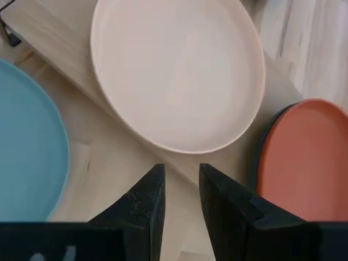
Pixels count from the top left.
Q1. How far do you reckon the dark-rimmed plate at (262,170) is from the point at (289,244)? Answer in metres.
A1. Around 0.208 m, point to point.

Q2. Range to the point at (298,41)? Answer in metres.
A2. The depth is 0.426 m.

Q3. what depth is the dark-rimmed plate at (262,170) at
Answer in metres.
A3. Close to 0.240 m.

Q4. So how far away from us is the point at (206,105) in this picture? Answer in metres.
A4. Roughly 0.264 m.

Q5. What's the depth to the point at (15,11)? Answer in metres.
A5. Maybe 0.186 m.

